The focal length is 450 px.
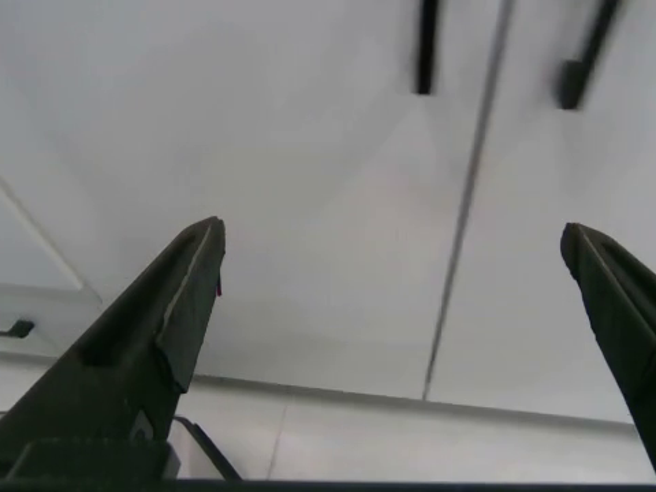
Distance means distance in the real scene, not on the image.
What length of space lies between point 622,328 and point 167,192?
35.4cm

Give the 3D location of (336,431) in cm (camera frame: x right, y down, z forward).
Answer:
(1.4, 26.0, 63.0)

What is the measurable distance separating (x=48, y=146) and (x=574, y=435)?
694 millimetres

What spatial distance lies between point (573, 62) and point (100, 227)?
41.7 centimetres

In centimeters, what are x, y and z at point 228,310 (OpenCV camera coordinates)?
(-10.7, 7.1, 50.0)

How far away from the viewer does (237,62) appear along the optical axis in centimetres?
27.8

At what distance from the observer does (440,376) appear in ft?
1.744

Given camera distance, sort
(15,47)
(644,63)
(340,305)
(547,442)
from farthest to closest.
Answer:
(547,442)
(340,305)
(15,47)
(644,63)

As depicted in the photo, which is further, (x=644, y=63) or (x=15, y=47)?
(x=15, y=47)

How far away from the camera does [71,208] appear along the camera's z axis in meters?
0.435

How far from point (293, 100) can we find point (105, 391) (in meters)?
0.244

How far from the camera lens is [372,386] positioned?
1.906 feet

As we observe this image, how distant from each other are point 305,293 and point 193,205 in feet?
0.446

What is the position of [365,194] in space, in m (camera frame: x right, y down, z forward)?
(0.029, -0.038, 0.334)

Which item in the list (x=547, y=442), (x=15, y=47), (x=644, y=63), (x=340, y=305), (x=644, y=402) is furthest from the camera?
(x=547, y=442)

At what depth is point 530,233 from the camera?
33.1 centimetres

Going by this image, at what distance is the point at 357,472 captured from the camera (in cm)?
59.2

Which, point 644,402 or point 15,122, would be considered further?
point 15,122

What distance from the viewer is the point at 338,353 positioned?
0.527 m

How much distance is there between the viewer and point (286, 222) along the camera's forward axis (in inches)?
14.81

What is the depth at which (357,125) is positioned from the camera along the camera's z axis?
0.290 m

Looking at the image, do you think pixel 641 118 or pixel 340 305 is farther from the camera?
pixel 340 305

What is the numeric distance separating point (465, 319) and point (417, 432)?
261mm
